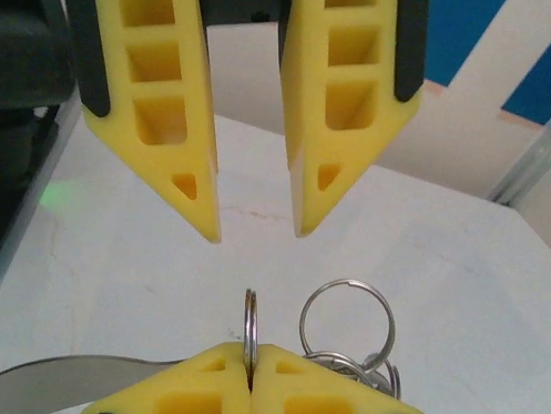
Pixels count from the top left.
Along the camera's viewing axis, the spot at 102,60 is 85 mm out.
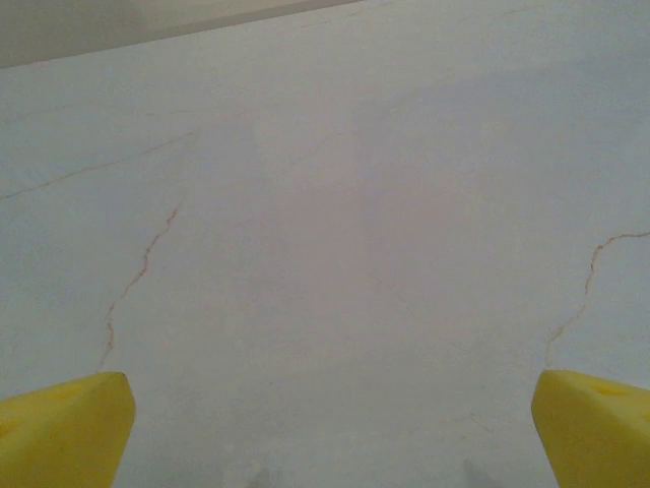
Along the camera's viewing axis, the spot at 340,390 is 150 mm out.
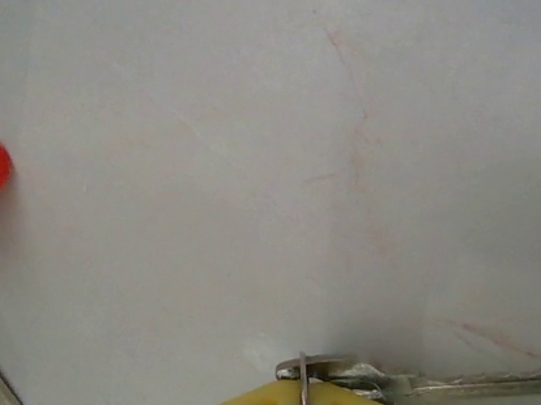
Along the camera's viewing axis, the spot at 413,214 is 99 mm out.
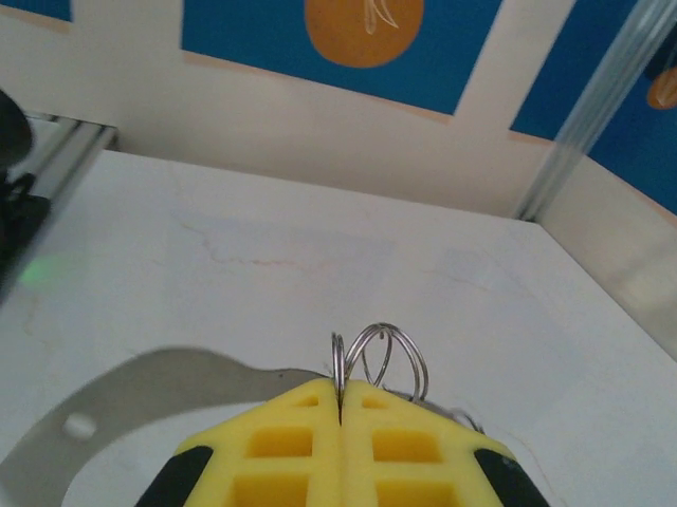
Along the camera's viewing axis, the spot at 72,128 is 544 mm out.
